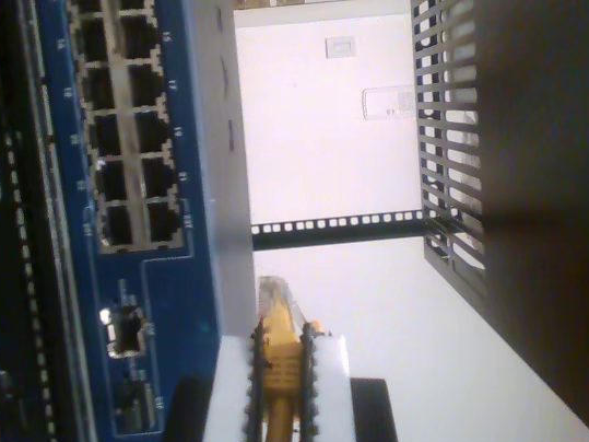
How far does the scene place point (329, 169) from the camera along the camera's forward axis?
2325 millimetres

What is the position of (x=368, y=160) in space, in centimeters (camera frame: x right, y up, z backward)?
(26.1, 21.3, -233.8)

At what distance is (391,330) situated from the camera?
2836 millimetres

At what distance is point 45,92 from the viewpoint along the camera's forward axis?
19.9 centimetres

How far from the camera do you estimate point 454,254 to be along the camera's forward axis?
540 millimetres

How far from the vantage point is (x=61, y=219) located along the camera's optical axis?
205 mm

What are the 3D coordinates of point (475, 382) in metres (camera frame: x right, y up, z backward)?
(0.789, -0.701, -2.934)

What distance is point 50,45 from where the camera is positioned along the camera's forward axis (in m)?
0.198

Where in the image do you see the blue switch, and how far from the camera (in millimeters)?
(151,275), 213 millimeters

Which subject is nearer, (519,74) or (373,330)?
(519,74)

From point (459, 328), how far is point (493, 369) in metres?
0.264

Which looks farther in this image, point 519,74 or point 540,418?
point 540,418

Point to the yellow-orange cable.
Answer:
(278, 369)

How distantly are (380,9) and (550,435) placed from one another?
87.62 inches

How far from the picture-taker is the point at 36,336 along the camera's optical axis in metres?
0.204

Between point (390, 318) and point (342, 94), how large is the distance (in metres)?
1.021

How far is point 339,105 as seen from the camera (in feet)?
7.645

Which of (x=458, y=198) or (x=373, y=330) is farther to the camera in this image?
(x=373, y=330)

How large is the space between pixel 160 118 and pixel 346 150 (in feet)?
7.061
